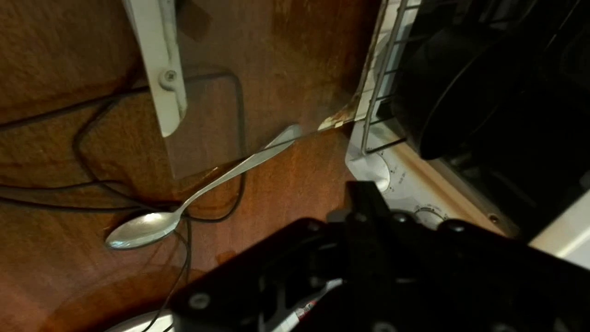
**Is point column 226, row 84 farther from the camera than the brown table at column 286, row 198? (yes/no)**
No.

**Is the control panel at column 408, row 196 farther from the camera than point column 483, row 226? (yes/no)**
Yes.

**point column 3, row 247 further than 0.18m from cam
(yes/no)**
Yes.

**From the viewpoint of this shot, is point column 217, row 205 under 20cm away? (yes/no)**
No.

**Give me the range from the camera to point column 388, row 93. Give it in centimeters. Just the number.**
24.3

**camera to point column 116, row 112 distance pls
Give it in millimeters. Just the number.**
219

